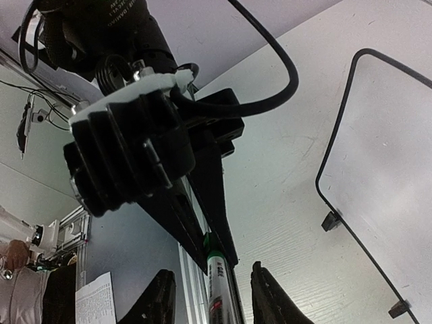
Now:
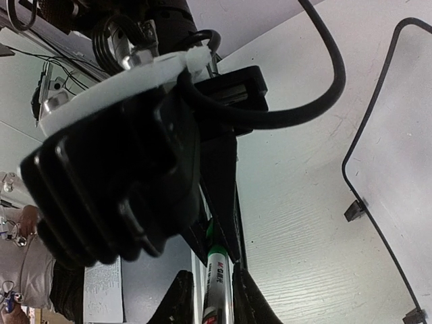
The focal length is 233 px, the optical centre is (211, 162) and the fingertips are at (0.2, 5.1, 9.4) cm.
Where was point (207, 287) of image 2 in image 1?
[209, 282]
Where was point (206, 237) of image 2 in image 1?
[204, 246]
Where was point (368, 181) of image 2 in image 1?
[340, 193]
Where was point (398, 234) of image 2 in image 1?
[372, 236]
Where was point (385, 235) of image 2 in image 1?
[360, 239]
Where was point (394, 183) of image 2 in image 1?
[363, 191]
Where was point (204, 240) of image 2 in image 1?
[202, 248]
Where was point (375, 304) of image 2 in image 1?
[360, 302]
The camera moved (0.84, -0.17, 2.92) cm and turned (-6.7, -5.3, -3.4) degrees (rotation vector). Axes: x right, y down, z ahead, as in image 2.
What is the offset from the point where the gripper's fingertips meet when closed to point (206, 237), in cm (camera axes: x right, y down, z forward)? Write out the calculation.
Match in image 1: (204, 246)
Lens distortion: too large to triangulate
Depth ≈ 13.6 cm
Right of the camera = (x − centre x) × depth / focal length = (206 − 211) × 13.6 / 233 = -0.3 cm
Down from the camera = (y − centre y) × depth / focal length = (237 − 162) × 13.6 / 233 = 4.4 cm
From the fingertips = (right, down, depth) − fingertips = (-0.3, 4.4, 13.6) − (0.2, 5.1, 9.4) = (-0.5, -0.7, 4.2) cm
Between the fingers? no
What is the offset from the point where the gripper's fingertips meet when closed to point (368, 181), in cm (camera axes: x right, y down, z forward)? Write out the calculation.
Match in image 1: (340, 193)
Lens distortion: too large to triangulate
Depth ≈ 22.3 cm
Right of the camera ≈ 17.8 cm
Down from the camera ≈ 2.2 cm
From the fingertips = (right, down, depth) − fingertips = (17.8, 2.2, 22.3) − (0.2, 5.1, 9.4) = (17.6, -2.9, 12.9) cm
Between the fingers? no
